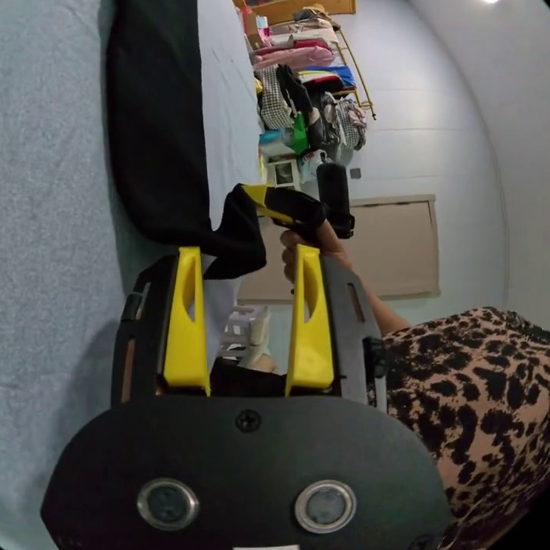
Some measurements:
Of the spot at 416,115 and the spot at 78,98, the one in front from the camera's view is the spot at 78,98.
From where the picture was taken, the spot at 71,224 is about 0.12 meters away.
Between the spot at 271,60 and the spot at 105,304, the more distant from the lens is the spot at 271,60.
In this image, the depth of the spot at 272,243 is roughly 2.48 meters.
The distance between the lens and the spot at 396,113 is 2.03 meters.
The actual distance between the spot at 105,304 and the spot at 396,113 is close to 3.21 meters.
